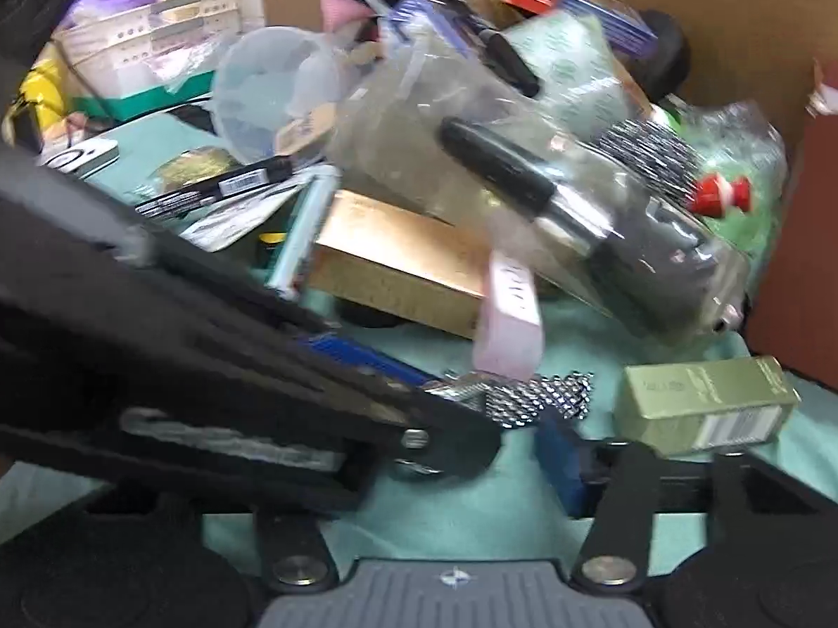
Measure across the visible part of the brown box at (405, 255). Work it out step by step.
True size ~ 3.7 cm
Edge pixels: (387, 312), (419, 215)
Size in the image = sqrt((419 - 387)**2 + (312 - 215)**2) = 102 px
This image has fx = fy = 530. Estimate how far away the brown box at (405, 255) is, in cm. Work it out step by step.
Distance = focal length * true size / size in the image = 530 * 3.7 / 102 = 19.2 cm
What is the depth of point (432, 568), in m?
0.059
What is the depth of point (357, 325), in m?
0.210
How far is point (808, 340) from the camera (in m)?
0.178
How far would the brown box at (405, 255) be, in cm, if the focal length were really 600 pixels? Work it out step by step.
Distance = focal length * true size / size in the image = 600 * 3.7 / 102 = 21.8 cm
